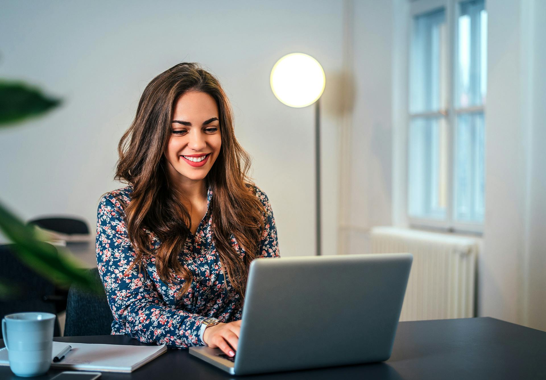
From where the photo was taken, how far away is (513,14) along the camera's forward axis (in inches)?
98.3

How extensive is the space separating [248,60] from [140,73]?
797mm

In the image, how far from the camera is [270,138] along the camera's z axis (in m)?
3.88

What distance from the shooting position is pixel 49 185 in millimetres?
3264

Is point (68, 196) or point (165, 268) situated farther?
point (68, 196)

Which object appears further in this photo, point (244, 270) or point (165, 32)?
point (165, 32)

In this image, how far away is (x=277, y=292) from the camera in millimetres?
899

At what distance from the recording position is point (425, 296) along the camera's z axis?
3.01 meters

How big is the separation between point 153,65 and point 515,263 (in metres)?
2.57

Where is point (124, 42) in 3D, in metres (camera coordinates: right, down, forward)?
(-1.00, -1.00, 3.43)

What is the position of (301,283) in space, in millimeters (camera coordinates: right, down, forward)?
(51, 169, 913)

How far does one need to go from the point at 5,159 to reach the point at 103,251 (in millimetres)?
2097

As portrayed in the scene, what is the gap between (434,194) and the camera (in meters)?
3.33

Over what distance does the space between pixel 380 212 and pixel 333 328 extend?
2.76 meters

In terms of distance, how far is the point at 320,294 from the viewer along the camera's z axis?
93cm

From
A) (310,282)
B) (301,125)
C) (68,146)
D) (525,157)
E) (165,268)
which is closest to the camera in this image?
(310,282)

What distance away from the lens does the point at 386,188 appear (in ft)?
11.7

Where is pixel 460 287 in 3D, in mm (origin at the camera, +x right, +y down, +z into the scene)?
(1010, 527, 2742)

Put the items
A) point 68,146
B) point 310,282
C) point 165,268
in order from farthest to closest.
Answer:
1. point 68,146
2. point 165,268
3. point 310,282

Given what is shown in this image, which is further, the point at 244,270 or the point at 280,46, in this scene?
the point at 280,46

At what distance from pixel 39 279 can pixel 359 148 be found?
8.25 ft

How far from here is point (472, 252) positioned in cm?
271

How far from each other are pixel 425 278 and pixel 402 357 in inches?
79.5
